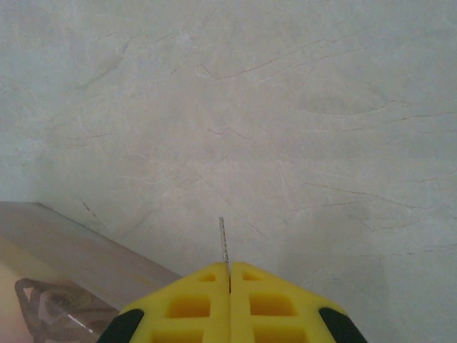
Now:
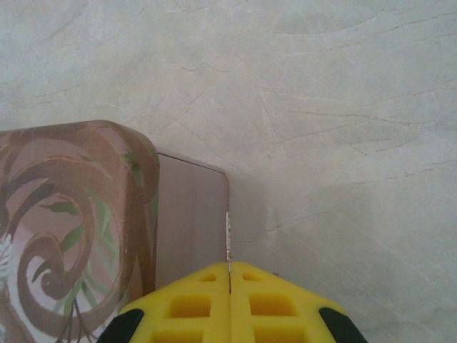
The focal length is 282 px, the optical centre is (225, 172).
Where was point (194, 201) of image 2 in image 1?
hidden
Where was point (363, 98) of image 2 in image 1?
[373, 179]
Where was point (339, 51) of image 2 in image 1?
[353, 133]
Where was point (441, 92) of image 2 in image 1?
[442, 182]
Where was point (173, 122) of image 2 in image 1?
[198, 179]
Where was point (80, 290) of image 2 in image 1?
out of view
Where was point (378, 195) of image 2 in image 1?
[383, 268]
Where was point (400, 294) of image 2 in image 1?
out of view
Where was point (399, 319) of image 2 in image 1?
out of view
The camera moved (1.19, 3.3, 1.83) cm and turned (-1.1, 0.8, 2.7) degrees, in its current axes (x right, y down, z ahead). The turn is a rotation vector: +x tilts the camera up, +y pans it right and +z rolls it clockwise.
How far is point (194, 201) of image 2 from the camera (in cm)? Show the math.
Match in image 1: hidden, so can't triangulate
Depth by eye ≈ 11.1 cm
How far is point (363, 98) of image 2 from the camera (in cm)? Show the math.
Match in image 1: (373, 179)
Lens distortion: small
With the camera's turn undone = (373, 179) rotated by (1.1, -0.8, -2.7) degrees = (368, 167)
Shift in y = 167 - 98 = 69 px
Pixels from centre = 167 - 172 = -5 px
Depth = (focal length * move down - pixels from centre * move ahead) / shift = (282 * 3.3 - (-5) * 1.83) / 69 = (930.6 - (-9.15)) / 69 = 939.75 / 69 = 13.6 cm
